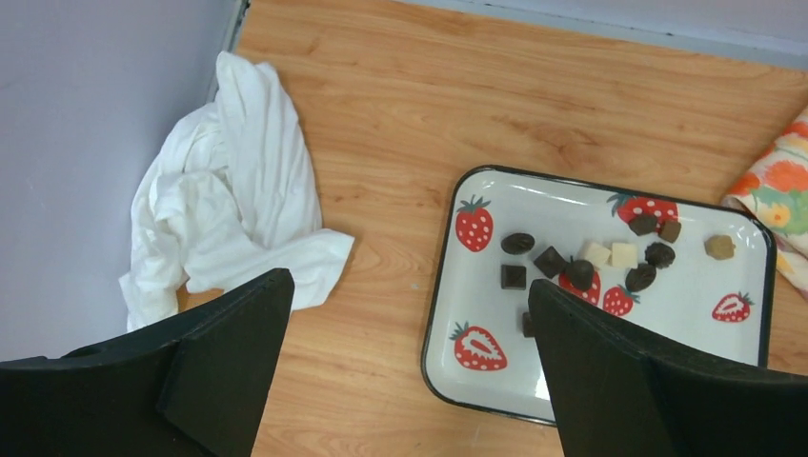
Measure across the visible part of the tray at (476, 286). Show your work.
Actual span ~ 35.6 cm
Edge pixels: (436, 279), (768, 339)
Span in the image = sqrt((768 - 436)**2 + (339 - 279)**2) = 337 px
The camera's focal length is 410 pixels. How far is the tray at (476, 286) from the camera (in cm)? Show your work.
Distance = focal length * actual span / span in the image = 410 * 35.6 / 337 = 43.3 cm
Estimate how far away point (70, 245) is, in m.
0.387
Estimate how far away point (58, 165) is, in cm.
35.9
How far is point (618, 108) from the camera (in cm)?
49.0
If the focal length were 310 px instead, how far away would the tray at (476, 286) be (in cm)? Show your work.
Distance = focal length * actual span / span in the image = 310 * 35.6 / 337 = 32.7 cm
